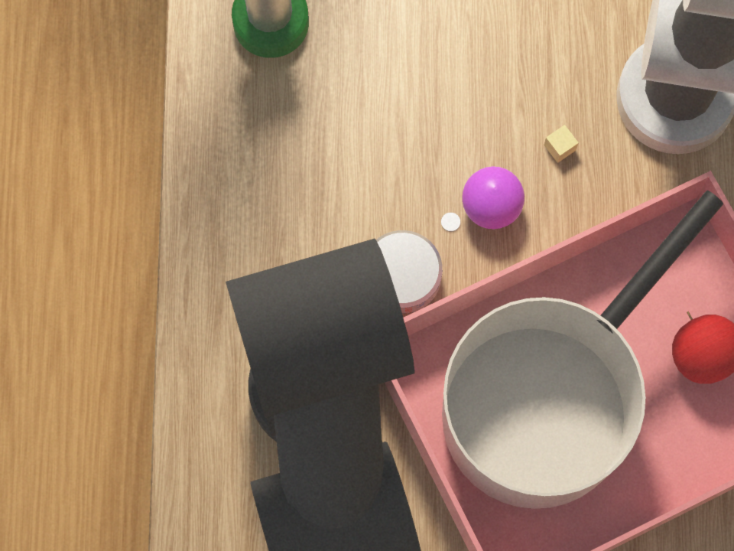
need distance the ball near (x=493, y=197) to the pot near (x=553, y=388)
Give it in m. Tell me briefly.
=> Measured point to point, the ball near (x=493, y=197) and the pot near (x=553, y=388) are 0.21m apart.
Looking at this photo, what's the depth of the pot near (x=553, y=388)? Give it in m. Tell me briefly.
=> Measured from the camera, the pot near (x=553, y=388) is 1.89m away.
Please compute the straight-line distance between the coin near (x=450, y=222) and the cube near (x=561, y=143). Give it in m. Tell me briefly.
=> distance from the coin near (x=450, y=222) to the cube near (x=561, y=143) is roughly 0.15m
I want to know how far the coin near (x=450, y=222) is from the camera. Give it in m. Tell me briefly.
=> The coin near (x=450, y=222) is at a depth of 1.95m.
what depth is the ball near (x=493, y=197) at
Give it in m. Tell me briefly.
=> The distance between the lens and the ball near (x=493, y=197) is 1.89m.
